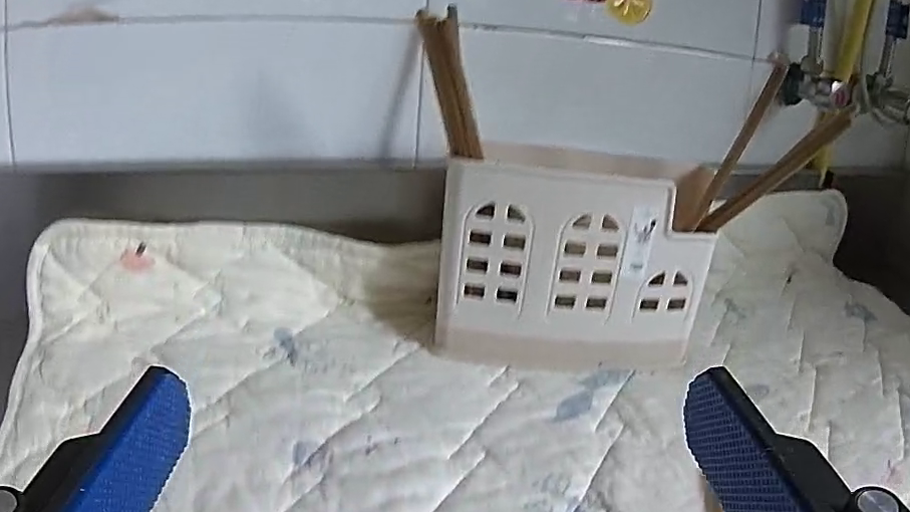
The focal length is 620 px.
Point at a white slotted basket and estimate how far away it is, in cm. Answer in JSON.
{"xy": [564, 262], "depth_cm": 39.8}
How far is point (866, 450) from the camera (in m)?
0.317
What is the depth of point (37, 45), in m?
0.384
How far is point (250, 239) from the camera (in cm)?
43.9
